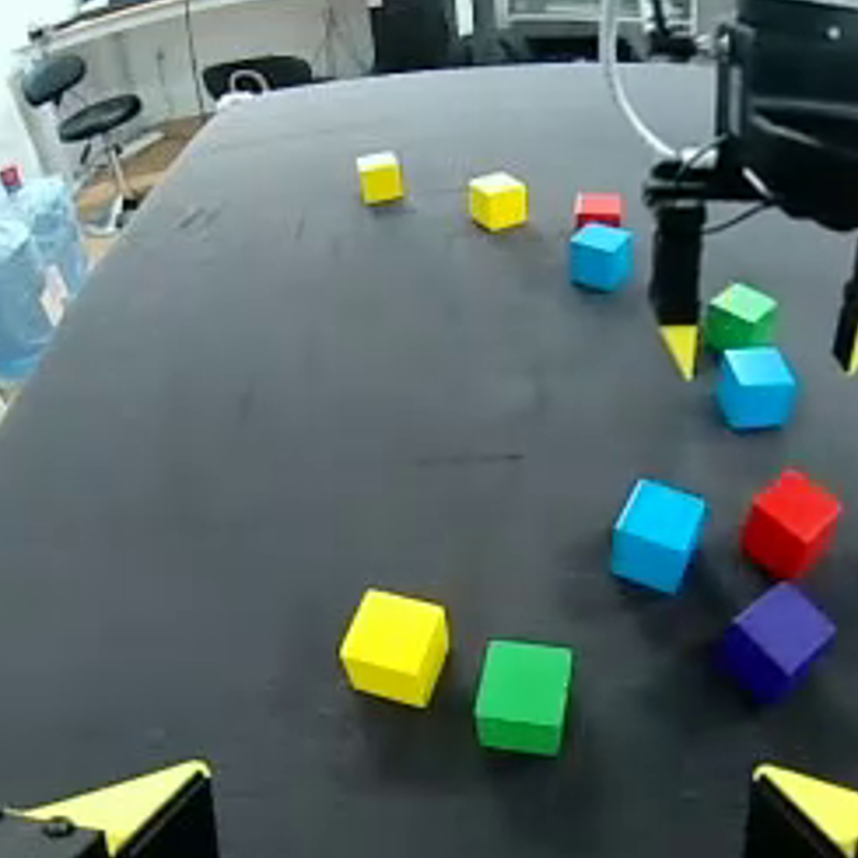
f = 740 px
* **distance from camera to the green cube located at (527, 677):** 25.0 cm
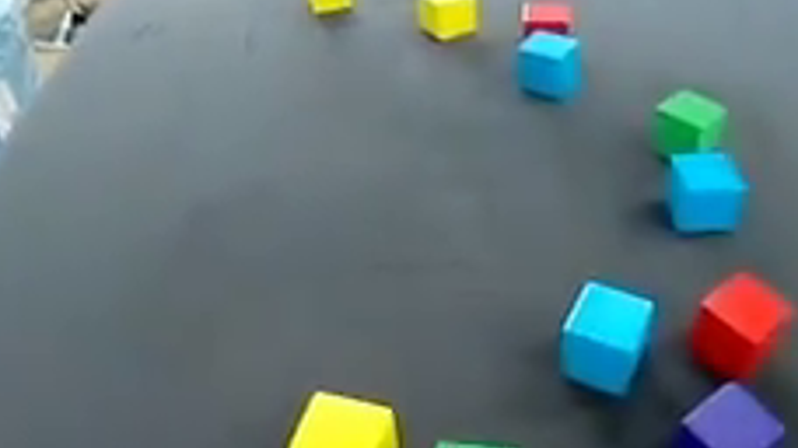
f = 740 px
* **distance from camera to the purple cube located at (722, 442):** 25.0 cm
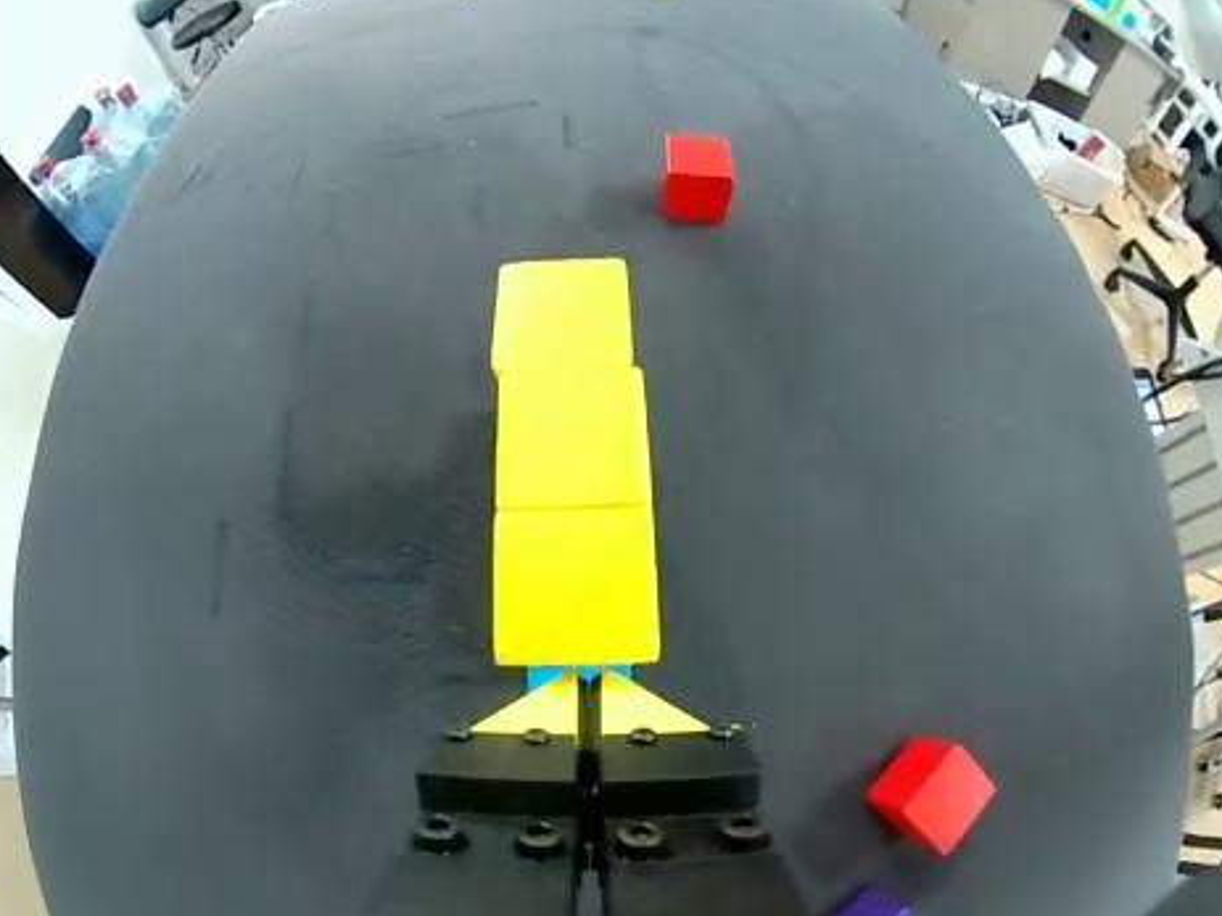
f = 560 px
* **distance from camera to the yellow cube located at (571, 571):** 10.1 cm
